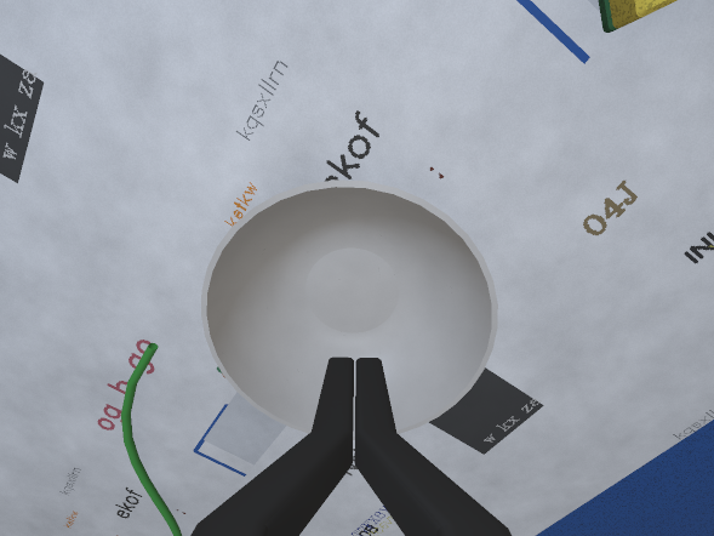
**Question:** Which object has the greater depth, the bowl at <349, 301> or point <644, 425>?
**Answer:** point <644, 425>

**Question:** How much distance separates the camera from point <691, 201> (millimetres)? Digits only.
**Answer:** 189

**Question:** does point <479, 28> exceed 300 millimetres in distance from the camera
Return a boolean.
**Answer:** False

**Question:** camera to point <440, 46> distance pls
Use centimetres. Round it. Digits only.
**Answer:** 17

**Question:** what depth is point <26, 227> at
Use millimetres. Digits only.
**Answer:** 211

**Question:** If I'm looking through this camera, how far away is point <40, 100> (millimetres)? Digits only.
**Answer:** 183

